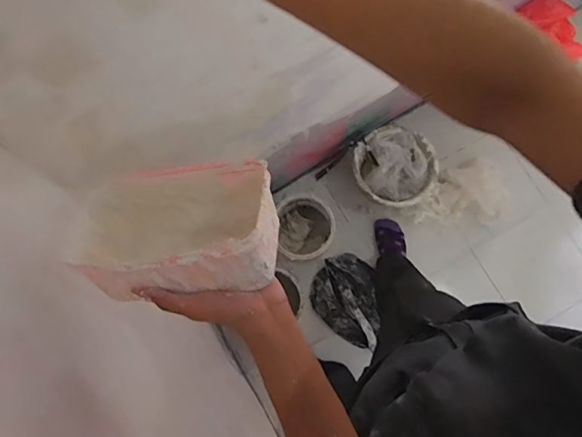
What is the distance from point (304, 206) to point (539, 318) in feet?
2.73

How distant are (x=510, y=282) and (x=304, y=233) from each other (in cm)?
69.4

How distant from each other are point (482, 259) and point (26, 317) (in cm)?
142.2

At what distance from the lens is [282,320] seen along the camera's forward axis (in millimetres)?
437

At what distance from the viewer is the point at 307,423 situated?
1.424 feet

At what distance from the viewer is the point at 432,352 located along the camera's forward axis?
49.9 centimetres

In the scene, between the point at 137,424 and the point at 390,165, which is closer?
the point at 137,424

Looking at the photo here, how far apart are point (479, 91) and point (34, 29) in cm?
39.2

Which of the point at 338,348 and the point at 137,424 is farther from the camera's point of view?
the point at 338,348

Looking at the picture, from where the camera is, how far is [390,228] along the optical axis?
1.53 metres

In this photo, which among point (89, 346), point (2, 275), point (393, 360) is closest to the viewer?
point (2, 275)

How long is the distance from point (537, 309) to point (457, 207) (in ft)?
1.32

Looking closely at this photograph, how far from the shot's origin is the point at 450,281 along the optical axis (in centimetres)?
156.5

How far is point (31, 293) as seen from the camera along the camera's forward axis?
0.43 metres

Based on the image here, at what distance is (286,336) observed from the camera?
0.44m

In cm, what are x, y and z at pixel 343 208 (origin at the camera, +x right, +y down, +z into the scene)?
(17.2, -3.2, 152.0)

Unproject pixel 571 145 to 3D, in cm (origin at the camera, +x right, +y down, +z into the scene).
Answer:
(17.0, -4.4, 28.0)

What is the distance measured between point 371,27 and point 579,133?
0.14 metres

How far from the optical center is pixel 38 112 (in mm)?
528

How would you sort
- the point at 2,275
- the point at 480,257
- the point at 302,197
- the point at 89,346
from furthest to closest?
the point at 480,257 > the point at 302,197 > the point at 89,346 > the point at 2,275

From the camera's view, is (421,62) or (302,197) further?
(302,197)

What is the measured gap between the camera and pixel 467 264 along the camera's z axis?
154.9 centimetres

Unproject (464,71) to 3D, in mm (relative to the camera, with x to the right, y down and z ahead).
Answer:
(107, -91, 285)
